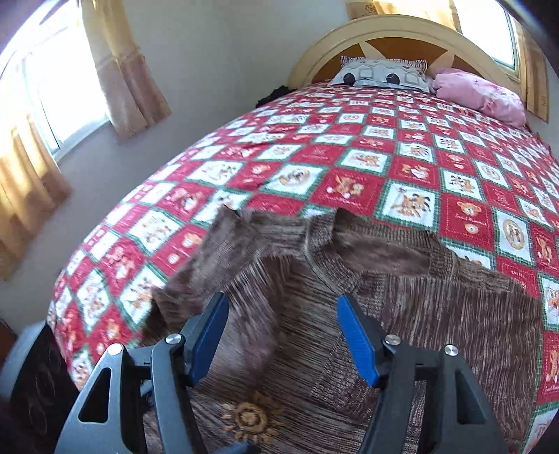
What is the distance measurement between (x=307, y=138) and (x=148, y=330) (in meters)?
0.495

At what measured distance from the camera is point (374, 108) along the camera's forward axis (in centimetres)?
59.0

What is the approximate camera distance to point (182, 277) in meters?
0.252

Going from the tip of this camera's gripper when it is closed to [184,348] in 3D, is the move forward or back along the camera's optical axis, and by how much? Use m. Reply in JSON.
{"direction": "back", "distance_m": 0.056}

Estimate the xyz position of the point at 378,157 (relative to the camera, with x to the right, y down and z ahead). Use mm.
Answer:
(178, -156, 354)

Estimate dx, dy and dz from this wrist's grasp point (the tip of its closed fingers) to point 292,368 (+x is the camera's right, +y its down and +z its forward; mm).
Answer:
(7, 72, 30)

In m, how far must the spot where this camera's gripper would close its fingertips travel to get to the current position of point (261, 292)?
0.077

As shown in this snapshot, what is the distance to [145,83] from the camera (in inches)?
34.79

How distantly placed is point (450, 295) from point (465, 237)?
0.108 m

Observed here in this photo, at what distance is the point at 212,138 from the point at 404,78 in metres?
1.056

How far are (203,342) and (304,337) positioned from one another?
117 mm

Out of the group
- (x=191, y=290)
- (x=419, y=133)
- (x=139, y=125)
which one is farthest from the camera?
(x=139, y=125)

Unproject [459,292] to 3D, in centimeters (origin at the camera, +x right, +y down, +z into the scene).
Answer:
(16.7, 4.9, 14.8)

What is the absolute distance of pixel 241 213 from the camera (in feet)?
1.009

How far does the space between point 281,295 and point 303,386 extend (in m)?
0.090

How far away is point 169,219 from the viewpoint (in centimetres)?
37.1

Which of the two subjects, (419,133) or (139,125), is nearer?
(419,133)

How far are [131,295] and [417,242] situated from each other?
0.386 m

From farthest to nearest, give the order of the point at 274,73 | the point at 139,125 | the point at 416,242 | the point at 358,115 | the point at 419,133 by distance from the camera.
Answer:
the point at 274,73, the point at 139,125, the point at 358,115, the point at 419,133, the point at 416,242

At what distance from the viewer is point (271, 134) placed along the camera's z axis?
1.842ft

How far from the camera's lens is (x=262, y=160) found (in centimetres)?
43.2

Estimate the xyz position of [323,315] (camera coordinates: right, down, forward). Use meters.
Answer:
(0.037, 0.068, 0.187)

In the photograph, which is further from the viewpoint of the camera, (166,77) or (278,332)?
(166,77)

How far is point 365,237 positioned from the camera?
0.759 feet

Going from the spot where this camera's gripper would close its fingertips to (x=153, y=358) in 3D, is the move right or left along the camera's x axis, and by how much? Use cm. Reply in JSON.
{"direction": "left", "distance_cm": 5.0}

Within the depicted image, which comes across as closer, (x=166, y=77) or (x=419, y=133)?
(x=419, y=133)

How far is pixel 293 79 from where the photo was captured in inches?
55.02
